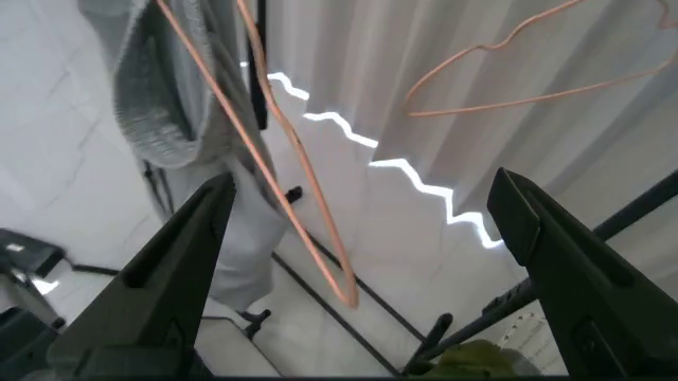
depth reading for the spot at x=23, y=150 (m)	1.27
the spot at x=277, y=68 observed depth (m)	1.79
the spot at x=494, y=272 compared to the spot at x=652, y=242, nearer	spot at x=652, y=242
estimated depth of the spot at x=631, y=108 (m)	0.85
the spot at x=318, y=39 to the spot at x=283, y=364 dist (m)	1.20
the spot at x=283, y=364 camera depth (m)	1.03
